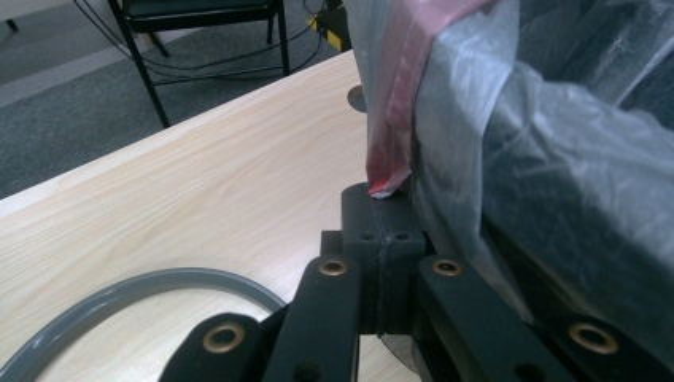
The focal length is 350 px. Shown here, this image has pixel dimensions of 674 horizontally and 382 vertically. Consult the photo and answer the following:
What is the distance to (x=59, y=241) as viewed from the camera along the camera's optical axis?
0.308 m

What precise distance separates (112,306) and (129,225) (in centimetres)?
7.6

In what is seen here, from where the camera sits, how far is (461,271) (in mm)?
71

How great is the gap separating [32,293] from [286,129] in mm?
273

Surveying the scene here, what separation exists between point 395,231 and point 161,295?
275 millimetres

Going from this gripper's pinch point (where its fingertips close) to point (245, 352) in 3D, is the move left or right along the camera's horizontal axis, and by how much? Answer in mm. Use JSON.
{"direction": "left", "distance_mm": 25}

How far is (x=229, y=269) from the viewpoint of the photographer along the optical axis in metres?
0.307

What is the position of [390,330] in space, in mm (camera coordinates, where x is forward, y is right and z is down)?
(84, 13, 34)

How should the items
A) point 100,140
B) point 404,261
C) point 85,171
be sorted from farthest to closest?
point 100,140 → point 85,171 → point 404,261

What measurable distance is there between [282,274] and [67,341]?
0.566 ft

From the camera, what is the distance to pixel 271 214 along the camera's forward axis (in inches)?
13.32

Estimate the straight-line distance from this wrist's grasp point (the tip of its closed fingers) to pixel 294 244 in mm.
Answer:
222

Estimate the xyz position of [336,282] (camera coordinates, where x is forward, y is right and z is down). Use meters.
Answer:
(0.068, 0.000, 0.018)

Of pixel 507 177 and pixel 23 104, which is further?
pixel 23 104

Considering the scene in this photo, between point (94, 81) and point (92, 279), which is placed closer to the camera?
point (92, 279)

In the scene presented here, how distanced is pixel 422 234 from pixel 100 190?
1.177ft

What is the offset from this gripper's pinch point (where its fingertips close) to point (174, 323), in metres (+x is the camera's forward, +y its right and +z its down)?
(0.169, -0.144, 0.103)

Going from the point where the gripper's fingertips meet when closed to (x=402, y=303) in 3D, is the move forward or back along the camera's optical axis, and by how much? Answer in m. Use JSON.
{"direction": "back", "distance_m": 0.030}

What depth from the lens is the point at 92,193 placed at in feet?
1.098

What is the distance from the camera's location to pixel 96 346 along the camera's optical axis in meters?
0.269

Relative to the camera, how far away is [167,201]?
13.25 inches

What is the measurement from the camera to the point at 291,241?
1.069 feet

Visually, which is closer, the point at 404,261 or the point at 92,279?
the point at 404,261

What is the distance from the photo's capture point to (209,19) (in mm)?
917

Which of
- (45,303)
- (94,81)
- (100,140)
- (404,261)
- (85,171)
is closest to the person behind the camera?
(404,261)

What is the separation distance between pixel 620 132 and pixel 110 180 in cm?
39.6

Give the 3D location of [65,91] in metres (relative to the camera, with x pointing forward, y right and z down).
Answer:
(1.238, -0.980, -0.358)
